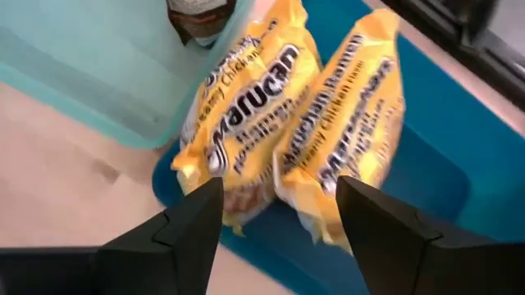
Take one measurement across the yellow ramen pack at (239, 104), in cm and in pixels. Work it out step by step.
Actual size ~ 5.0 cm
Endpoints: (198, 89), (288, 122)
Apparent size = sqrt((288 - 198)**2 + (122 - 89)**2) = 96 px
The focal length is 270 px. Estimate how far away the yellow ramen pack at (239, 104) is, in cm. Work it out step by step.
Distance from the camera = focal length * actual size / apparent size = 270 * 5.0 / 96 = 14.1 cm
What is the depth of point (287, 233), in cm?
22.2
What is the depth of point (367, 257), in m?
0.09
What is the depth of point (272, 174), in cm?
14.1
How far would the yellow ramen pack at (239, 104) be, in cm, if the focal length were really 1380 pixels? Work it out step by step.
Distance from the camera = focal length * actual size / apparent size = 1380 * 5.0 / 96 = 71.9 cm
